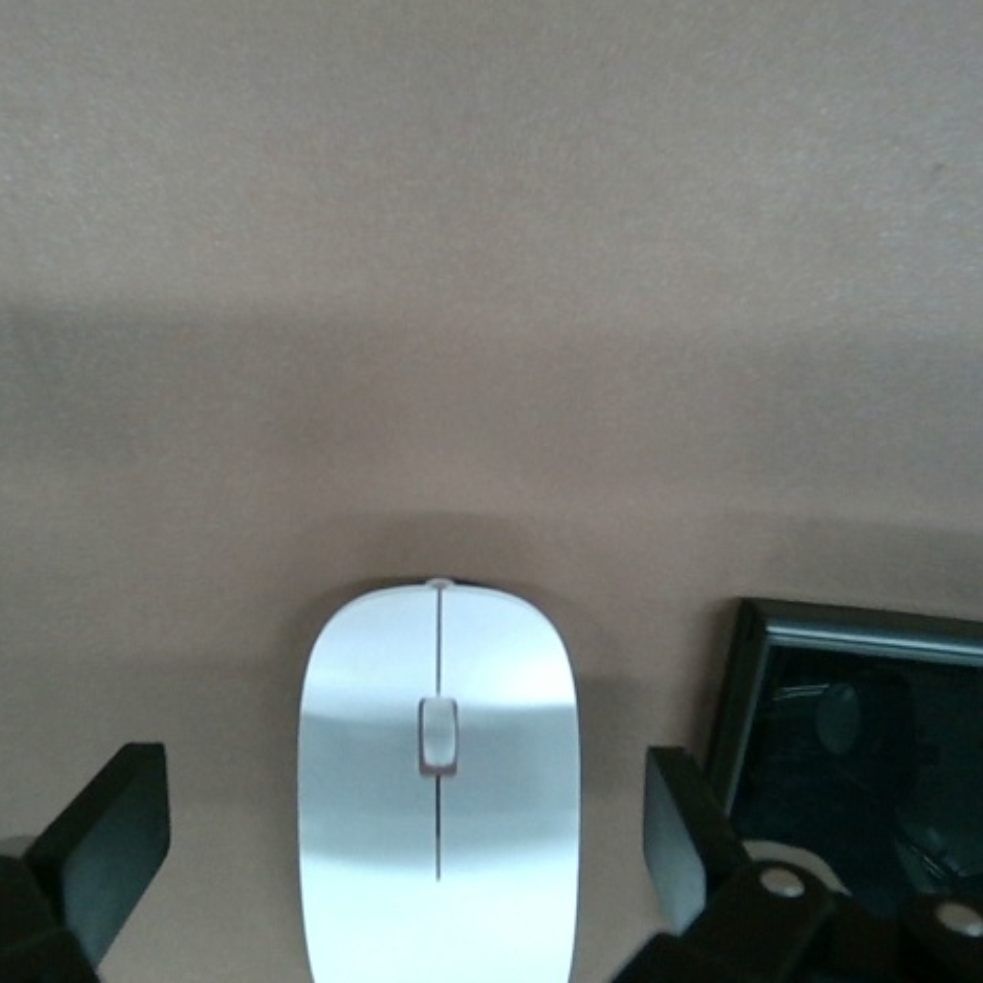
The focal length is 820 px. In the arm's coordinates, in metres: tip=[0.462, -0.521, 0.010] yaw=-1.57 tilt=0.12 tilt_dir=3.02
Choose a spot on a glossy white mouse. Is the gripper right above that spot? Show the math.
Glossy white mouse: at (441, 782)
Spot straight below the gripper: (406, 796)
Error right in the image ~ 0.008 m
Error up in the image ~ 0.007 m
Image right, in the arm's axes = (cos(yaw), sin(yaw)) = (cos(-1.57), sin(-1.57)) = (0.001, -1.000)
Image up, in the arm's axes = (-sin(yaw), cos(yaw)) = (1.000, 0.001)
Move = error right * image right + error up * image up = 0.008 * (0.001, -1.000) + 0.007 * (1.000, 0.001) = (0.007, -0.008) m
Goal = tip + move = (0.462, -0.521) + (0.007, -0.008) = (0.469, -0.529) m
Length of the move = sqrt(0.007**2 + (-0.008)**2) = 0.011 m
Lined up (within 0.02 m)? 0.011 < 0.02, so yes
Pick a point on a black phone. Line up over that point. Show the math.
Black phone: at (912, 751)
Spot straight below the gripper: (406, 796)
Error right in the image ~ 0.101 m
Error up in the image ~ 0.010 m
Image right, in the arm's axes = (cos(yaw), sin(yaw)) = (cos(-1.57), sin(-1.57)) = (0.001, -1.000)
Image up, in the arm's axes = (-sin(yaw), cos(yaw)) = (1.000, 0.001)
Move = error right * image right + error up * image up = 0.101 * (0.001, -1.000) + 0.010 * (1.000, 0.001) = (0.010, -0.101) m
Goal = tip + move = (0.462, -0.521) + (0.010, -0.101) = (0.472, -0.622) m
Length of the move = sqrt(0.010**2 + (-0.101)**2) = 0.101 m
Lined up before moving (within 0.02 m)? 0.101 >= 0.02, so no
